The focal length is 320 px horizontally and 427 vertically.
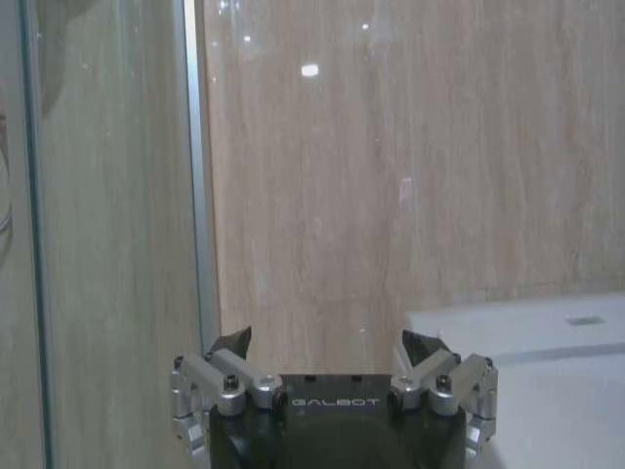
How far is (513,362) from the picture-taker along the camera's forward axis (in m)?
0.38

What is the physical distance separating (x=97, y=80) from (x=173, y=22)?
0.19 metres

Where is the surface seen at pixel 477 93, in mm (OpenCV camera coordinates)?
(325, -226, 633)

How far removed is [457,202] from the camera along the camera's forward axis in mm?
637

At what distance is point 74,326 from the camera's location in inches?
26.00

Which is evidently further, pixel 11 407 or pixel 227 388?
pixel 11 407

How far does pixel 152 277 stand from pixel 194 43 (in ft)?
1.20

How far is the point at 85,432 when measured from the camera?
66.3cm

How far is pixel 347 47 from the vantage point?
0.68m

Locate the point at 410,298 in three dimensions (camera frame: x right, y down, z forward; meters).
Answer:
(0.191, 0.086, 0.640)

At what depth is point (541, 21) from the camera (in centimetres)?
60.9

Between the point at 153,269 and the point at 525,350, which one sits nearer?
the point at 525,350

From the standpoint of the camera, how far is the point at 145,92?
25.82 inches

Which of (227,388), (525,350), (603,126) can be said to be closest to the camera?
(227,388)

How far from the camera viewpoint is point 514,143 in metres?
0.62

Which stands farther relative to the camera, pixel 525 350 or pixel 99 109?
pixel 99 109

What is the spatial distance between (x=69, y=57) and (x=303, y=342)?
0.67 metres

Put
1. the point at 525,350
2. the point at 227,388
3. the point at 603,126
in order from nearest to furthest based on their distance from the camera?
the point at 227,388 → the point at 525,350 → the point at 603,126

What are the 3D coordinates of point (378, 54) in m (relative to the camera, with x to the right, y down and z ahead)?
(0.134, -0.304, 0.675)

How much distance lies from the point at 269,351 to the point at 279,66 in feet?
1.53

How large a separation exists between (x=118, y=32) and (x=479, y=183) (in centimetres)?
78.5

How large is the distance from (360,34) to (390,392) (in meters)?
0.68

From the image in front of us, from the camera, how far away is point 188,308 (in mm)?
650
